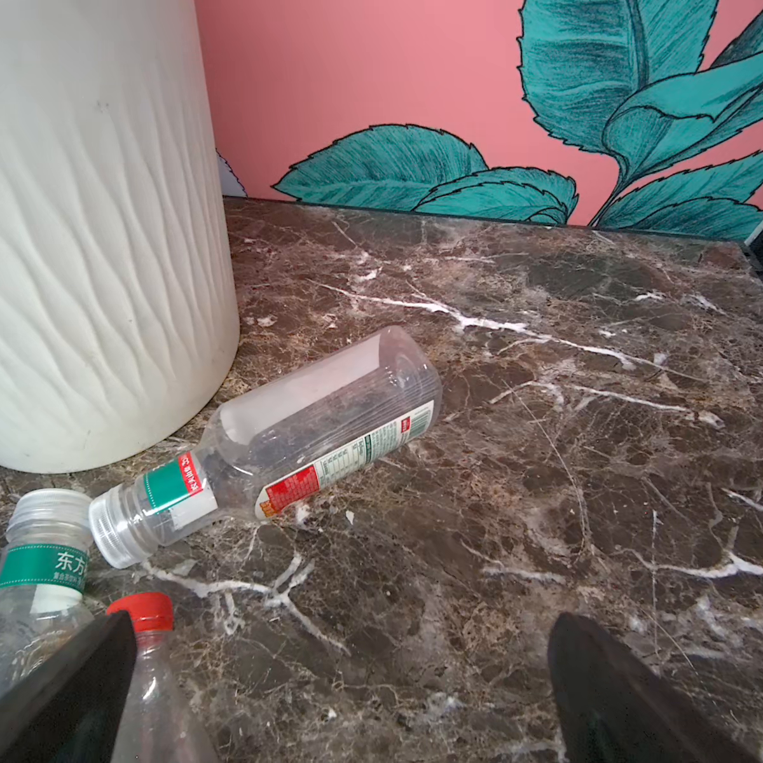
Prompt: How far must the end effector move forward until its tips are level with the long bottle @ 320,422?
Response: roughly 147 mm

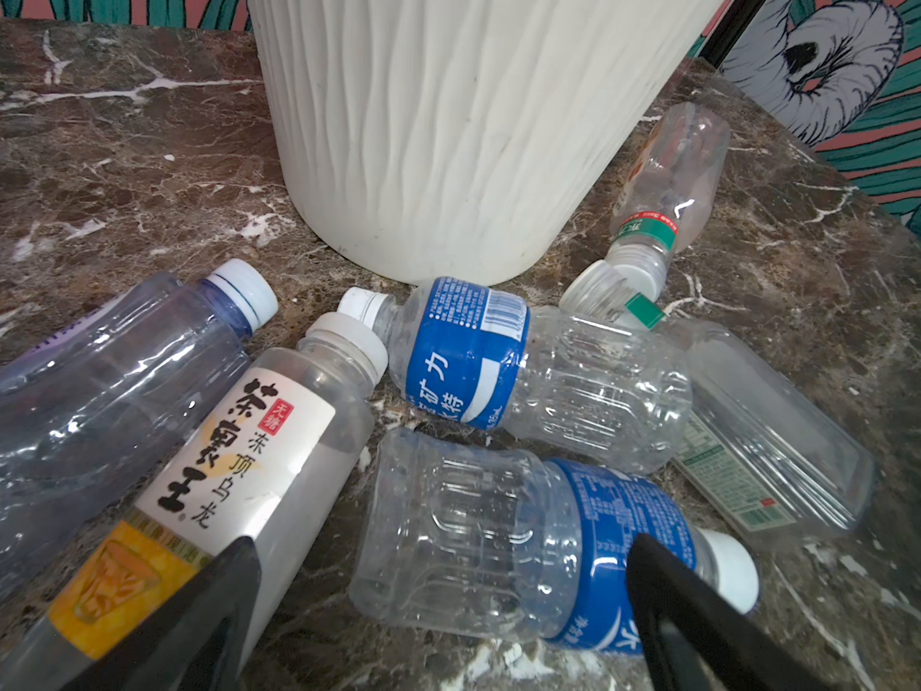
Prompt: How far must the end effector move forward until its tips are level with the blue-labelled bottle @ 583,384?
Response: roughly 73 mm

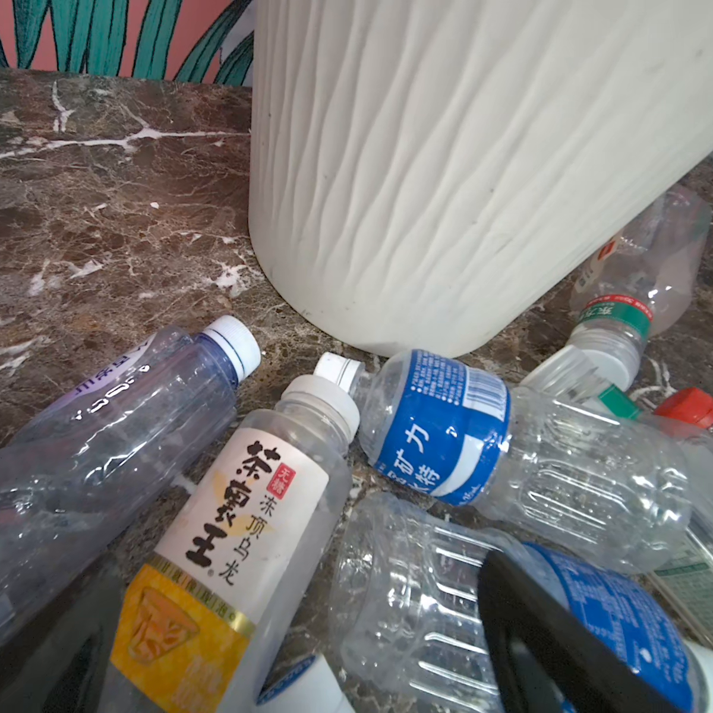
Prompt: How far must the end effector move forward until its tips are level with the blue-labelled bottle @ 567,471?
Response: roughly 62 mm

